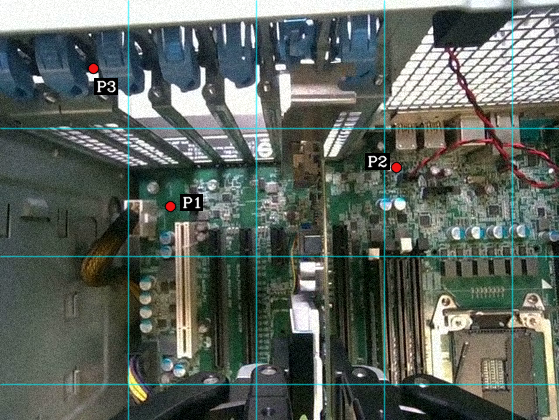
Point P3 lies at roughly 0.124 m from the camera.
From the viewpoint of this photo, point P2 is 0.230 m away.
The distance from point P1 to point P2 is 0.156 m.
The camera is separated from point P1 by 0.235 m.
